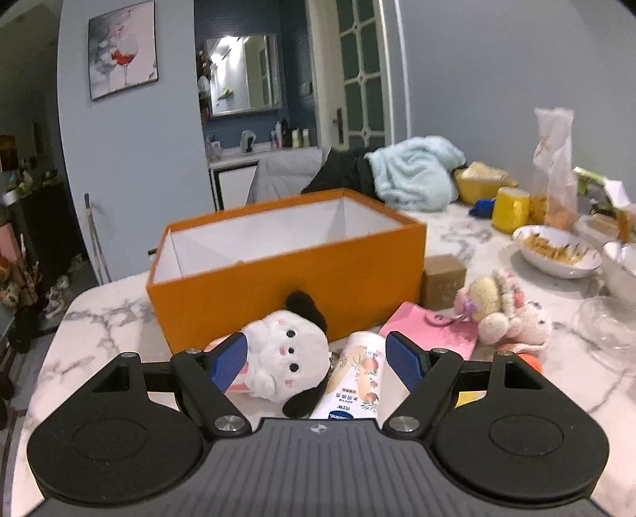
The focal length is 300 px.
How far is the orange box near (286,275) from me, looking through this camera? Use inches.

10.7 in.

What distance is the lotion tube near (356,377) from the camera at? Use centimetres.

25.1 cm.

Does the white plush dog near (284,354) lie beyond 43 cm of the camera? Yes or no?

No.

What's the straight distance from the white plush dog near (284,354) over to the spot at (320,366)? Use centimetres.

3.2 cm.

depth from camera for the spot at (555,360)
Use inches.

9.6 in.

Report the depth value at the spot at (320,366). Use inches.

9.4 in.

